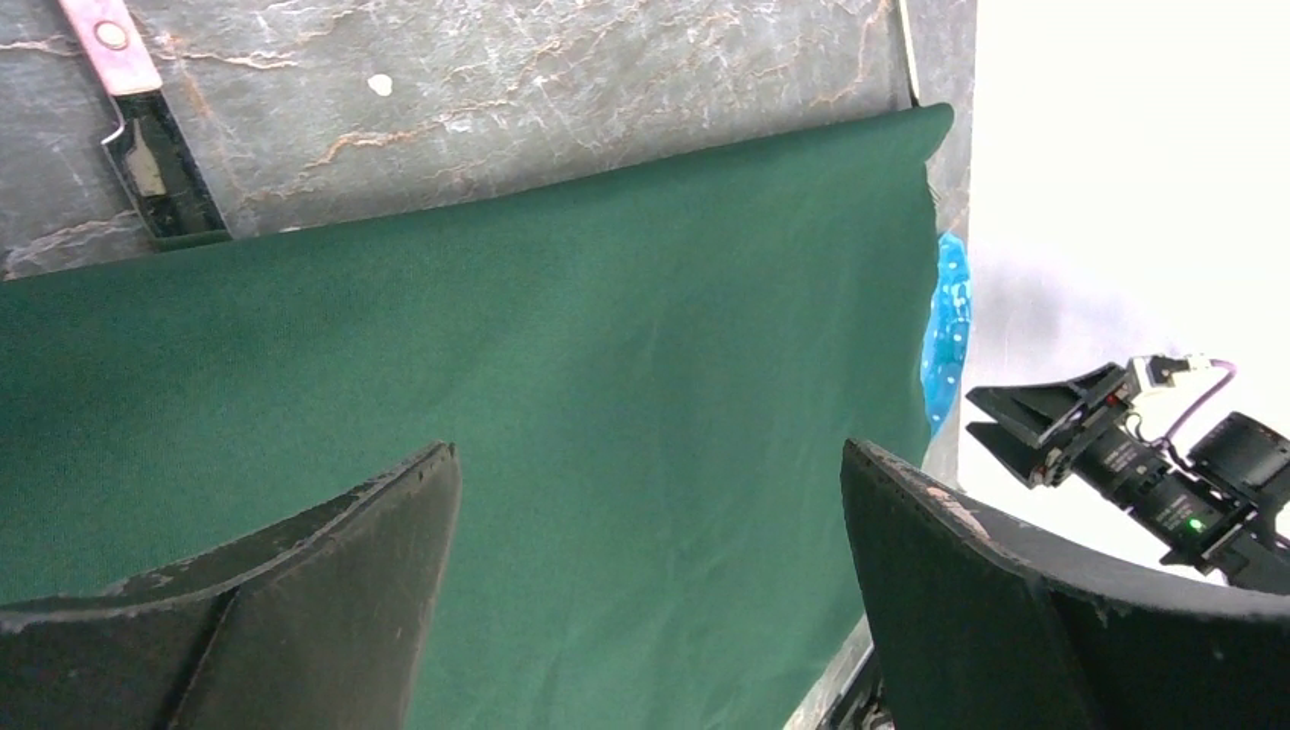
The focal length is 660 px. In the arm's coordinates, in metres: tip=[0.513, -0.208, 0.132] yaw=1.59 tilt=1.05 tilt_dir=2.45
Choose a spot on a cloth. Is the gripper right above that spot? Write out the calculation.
Cloth: pixel (638, 326)
Spot straight below the gripper: (407, 389)
Gap right in the picture ≈ 0.118 m
Gap up in the picture ≈ 0.011 m
Picture right, in the arm's axes = (cos(yaw), sin(yaw)) = (cos(1.59), sin(1.59)) = (-0.019, 1.000)
Picture up, in the arm's axes = (-sin(yaw), cos(yaw)) = (-1.000, -0.019)
Move = gap right × picture right + gap up × picture up = 0.118 × (-0.019, 1.000) + 0.011 × (-1.000, -0.019) = (-0.013, 0.118) m
Goal = tip + move = (0.513, -0.208) + (-0.013, 0.118) = (0.500, -0.090) m
Distance to move = √((-0.013)² + 0.118²) = 0.119 m
Lined up (within 0.02 m)? 0.119 ≥ 0.02, so no
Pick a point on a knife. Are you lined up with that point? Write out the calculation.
Knife: pixel (149, 155)
Spot straight below the gripper: (407, 389)
Gap right in the picture ≈ -0.063 m
Gap up in the picture ≈ 0.069 m
Picture right, in the arm's axes = (cos(yaw), sin(yaw)) = (cos(1.59), sin(1.59)) = (-0.019, 1.000)
Picture up, in the arm's axes = (-sin(yaw), cos(yaw)) = (-1.000, -0.019)
Move = gap right × picture right + gap up × picture up = -0.063 × (-0.019, 1.000) + 0.069 × (-1.000, -0.019) = (-0.068, -0.064) m
Goal = tip + move = (0.513, -0.208) + (-0.068, -0.064) = (0.445, -0.272) m
Distance to move = √((-0.068)² + (-0.064)²) = 0.093 m
Lined up (within 0.02 m)? 0.093 ≥ 0.02, so no
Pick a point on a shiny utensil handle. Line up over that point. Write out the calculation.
Shiny utensil handle: pixel (136, 75)
Spot straight below the gripper: (407, 389)
Gap right in the picture ≈ -0.064 m
Gap up in the picture ≈ 0.087 m
Picture right, in the arm's axes = (cos(yaw), sin(yaw)) = (cos(1.59), sin(1.59)) = (-0.019, 1.000)
Picture up, in the arm's axes = (-sin(yaw), cos(yaw)) = (-1.000, -0.019)
Move = gap right × picture right + gap up × picture up = -0.064 × (-0.019, 1.000) + 0.087 × (-1.000, -0.019) = (-0.086, -0.066) m
Goal = tip + move = (0.513, -0.208) + (-0.086, -0.066) = (0.427, -0.274) m
Distance to move = √((-0.086)² + (-0.066)²) = 0.108 m
Lined up before the move (within 0.02 m)? 0.108 ≥ 0.02, so no
